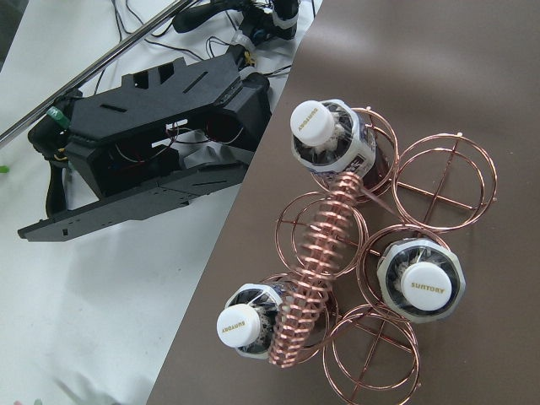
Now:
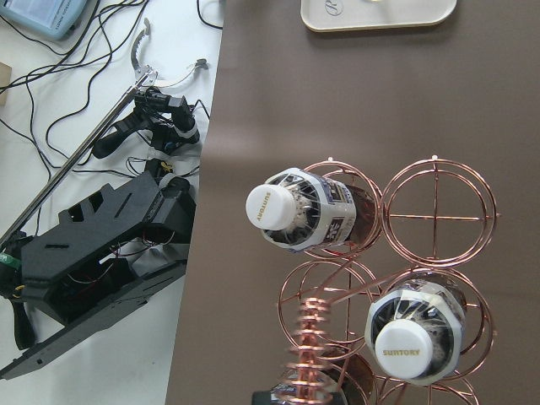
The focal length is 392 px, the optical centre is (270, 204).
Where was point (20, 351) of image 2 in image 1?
[48, 216]
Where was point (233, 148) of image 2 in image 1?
[341, 47]
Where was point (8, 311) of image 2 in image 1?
[45, 174]
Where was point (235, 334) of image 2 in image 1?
[283, 261]
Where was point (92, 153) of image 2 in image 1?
[172, 25]
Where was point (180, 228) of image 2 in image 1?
[251, 126]
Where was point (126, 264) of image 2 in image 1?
[176, 157]
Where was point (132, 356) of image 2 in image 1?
[160, 255]
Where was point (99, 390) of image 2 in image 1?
[117, 279]
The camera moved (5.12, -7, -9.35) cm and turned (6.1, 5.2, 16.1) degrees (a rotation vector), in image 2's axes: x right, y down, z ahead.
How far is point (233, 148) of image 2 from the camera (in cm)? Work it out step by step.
Match in image 1: (341, 47)
Lens distortion: small
Corrected for the turn = (341, 47) rotated by (-6.1, -5.2, -16.1) degrees = (265, 86)
Disparity in y = 86 − 148 = -62 px
Pixels from centre = 86 − 204 = -118 px
Depth = (focal length × move down − pixels from centre × move ahead) / disparity = (392 × (-7) − (-118) × (-9.35)) / (-62) = (-2744 − 1103.3) / (-62) = -3847.3 / (-62) = 62.1 cm
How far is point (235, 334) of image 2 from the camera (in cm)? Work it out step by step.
Match in image 1: (283, 261)
Lens distortion: small
Corrected for the turn = (283, 261) rotated by (-6.1, -5.2, -16.1) degrees = (269, 303)
Disparity in x = 269 − 235 = 34 px
Pixels from centre = 269 − 270 = -1 px
Depth = (focal length × move right − pixels from centre × move ahead) / disparity = (392 × 5.12 − (-1) × (-9.35)) / 34 = (2007.04 − 9.35) / 34 = 1997.69 / 34 = 58.8 cm
